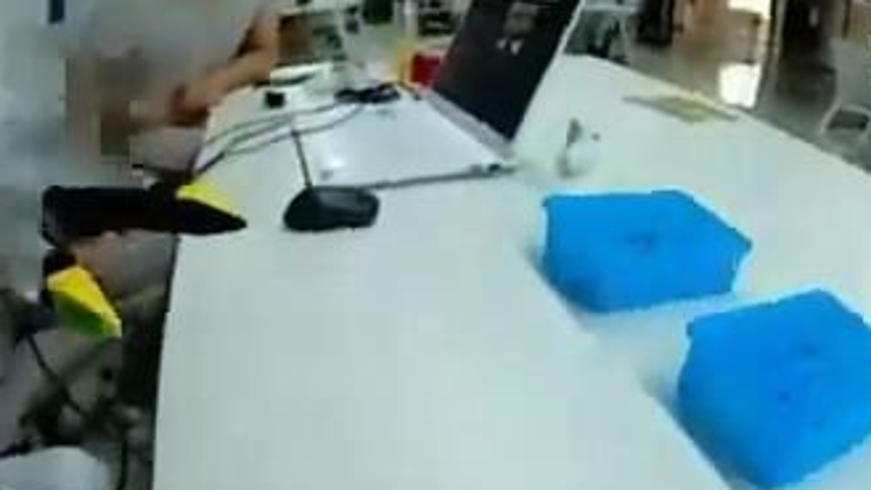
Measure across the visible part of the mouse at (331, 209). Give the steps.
Actual span: about 9.1 cm
Edges: (287, 209), (377, 209)
Span in pixels = 377 - 287 = 90 px
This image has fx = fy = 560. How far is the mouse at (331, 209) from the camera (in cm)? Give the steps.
Distance = focal length * actual span / span in pixels = 560 * 9.1 / 90 = 56.6 cm
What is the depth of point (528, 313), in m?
0.437
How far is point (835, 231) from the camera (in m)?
0.609
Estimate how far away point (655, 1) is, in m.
4.213
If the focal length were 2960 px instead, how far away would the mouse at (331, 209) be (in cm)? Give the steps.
Distance = focal length * actual span / span in pixels = 2960 * 9.1 / 90 = 299.3 cm
